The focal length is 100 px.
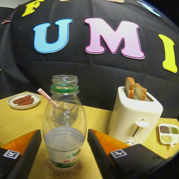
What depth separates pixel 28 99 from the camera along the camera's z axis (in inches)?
18.43

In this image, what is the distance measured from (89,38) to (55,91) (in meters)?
0.523

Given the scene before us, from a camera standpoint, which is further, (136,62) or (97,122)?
(136,62)

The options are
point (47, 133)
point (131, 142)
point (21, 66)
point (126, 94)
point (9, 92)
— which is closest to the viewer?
point (47, 133)

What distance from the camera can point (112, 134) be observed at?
22.4 centimetres

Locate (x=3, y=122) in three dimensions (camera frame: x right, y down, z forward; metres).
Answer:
(-0.336, 0.159, 0.246)

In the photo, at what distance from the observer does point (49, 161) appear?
14.2cm

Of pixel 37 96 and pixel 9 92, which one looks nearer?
pixel 37 96

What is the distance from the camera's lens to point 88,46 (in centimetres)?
50.0

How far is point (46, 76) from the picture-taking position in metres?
0.618

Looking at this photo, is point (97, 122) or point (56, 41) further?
point (56, 41)

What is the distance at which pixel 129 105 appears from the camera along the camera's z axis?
0.189 meters

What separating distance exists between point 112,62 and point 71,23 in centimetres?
40.1

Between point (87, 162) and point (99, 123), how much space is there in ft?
0.660

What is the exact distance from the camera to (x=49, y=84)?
0.628m

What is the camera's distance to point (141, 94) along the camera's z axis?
9.19 inches

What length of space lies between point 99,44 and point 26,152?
57.6cm

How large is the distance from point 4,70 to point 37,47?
0.527 meters

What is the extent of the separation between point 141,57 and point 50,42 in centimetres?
58.0

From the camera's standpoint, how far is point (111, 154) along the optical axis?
0.068 metres

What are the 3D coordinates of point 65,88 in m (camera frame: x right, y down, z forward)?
(-0.025, -0.002, 0.099)

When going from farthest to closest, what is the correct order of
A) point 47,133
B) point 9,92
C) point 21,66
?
1. point 9,92
2. point 21,66
3. point 47,133

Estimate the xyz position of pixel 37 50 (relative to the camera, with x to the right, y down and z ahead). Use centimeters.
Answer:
(-36.4, -34.7, 57.8)
